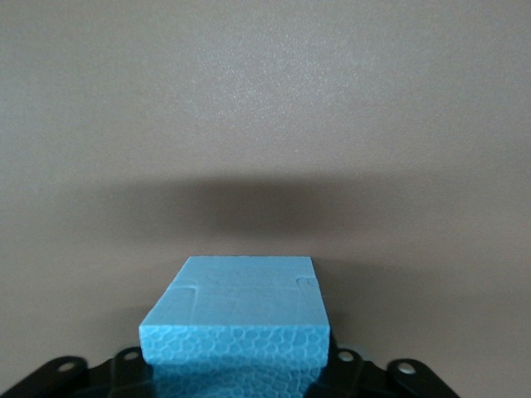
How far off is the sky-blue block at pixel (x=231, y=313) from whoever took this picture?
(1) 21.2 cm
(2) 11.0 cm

(2)

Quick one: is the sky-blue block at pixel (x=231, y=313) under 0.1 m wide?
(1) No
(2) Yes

(2)

